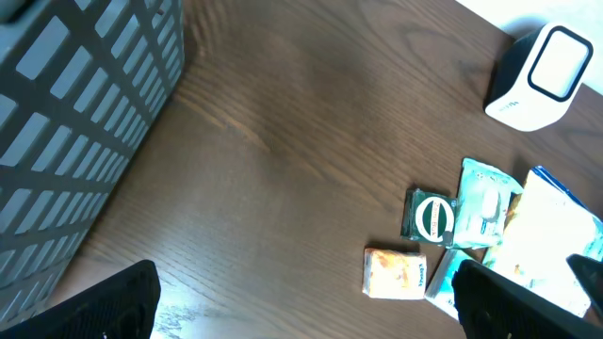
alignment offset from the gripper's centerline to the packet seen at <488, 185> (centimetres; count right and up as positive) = +24.8, -12.6
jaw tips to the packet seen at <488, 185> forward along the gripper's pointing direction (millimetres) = 289
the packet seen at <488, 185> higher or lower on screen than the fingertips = higher
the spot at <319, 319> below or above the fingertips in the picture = below
